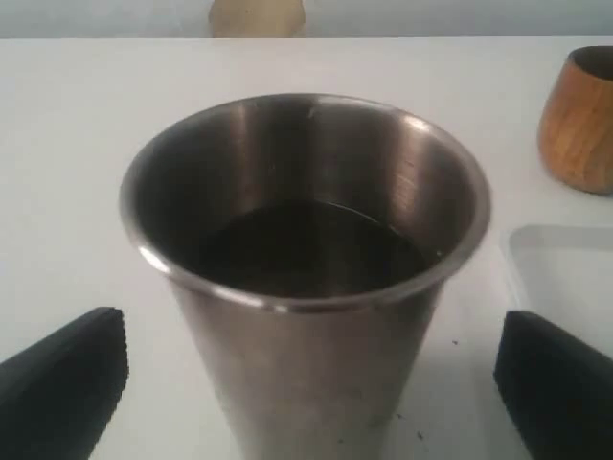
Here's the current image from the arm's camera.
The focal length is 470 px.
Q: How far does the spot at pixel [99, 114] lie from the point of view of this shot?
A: Approximately 41.0 cm.
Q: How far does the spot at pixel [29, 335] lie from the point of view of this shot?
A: Approximately 23.2 cm.
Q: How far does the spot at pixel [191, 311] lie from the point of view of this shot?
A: Approximately 10.9 cm.
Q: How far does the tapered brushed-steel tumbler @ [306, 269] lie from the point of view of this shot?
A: Approximately 17.1 cm.
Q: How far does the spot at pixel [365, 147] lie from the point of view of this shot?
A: Approximately 15.4 cm.
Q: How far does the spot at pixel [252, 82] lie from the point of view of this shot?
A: Approximately 46.2 cm.
